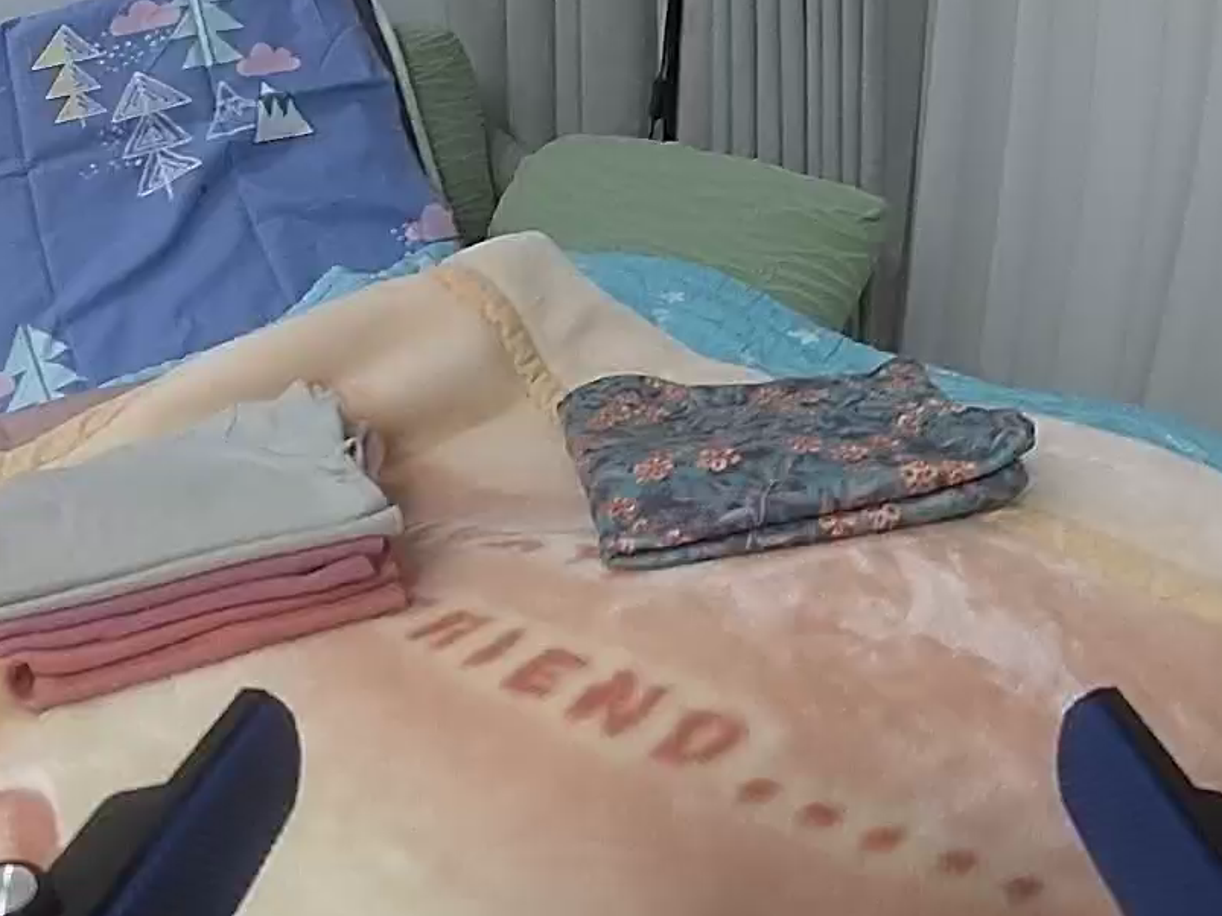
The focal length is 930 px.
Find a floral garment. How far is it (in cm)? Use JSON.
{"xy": [685, 469], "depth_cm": 44.8}
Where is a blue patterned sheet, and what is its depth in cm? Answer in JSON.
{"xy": [17, 215], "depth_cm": 84.4}
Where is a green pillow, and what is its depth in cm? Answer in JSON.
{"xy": [795, 235], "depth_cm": 91.6}
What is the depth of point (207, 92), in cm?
100.3
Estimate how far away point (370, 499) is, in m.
0.388
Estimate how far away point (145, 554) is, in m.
0.345
